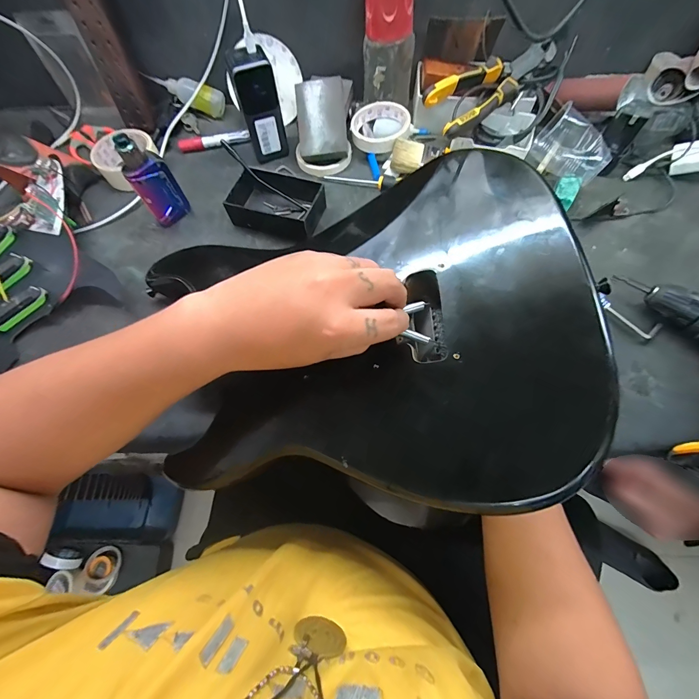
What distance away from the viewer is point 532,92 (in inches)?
19.50

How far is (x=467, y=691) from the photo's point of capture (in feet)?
0.807

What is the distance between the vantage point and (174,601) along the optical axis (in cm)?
25.7

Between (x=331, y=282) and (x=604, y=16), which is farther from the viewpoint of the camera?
(x=604, y=16)

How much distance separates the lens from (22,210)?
0.432m

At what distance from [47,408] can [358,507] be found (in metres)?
0.430

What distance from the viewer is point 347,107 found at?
1.805ft

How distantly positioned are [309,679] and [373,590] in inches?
5.07

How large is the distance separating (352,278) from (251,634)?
26.9 cm

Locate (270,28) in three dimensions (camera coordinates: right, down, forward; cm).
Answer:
(-11.5, -46.9, 47.9)

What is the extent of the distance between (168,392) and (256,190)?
379 mm

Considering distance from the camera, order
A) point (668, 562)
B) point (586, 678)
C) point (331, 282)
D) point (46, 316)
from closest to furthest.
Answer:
point (331, 282), point (586, 678), point (46, 316), point (668, 562)

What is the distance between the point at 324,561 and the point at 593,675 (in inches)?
9.49

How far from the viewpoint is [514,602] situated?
11.82 inches

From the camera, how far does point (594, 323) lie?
0.755 ft

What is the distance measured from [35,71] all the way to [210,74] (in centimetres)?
39.7

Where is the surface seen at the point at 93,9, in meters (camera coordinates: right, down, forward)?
(-0.351, -0.467, 0.450)

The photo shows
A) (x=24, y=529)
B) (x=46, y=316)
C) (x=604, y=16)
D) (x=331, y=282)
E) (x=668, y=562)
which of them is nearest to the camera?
(x=331, y=282)

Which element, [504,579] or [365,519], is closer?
[504,579]

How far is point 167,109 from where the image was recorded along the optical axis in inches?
22.49

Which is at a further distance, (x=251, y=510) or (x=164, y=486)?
(x=164, y=486)

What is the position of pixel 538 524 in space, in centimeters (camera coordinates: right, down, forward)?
(17.3, 16.0, 30.0)

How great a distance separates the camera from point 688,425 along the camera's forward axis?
34.8 cm
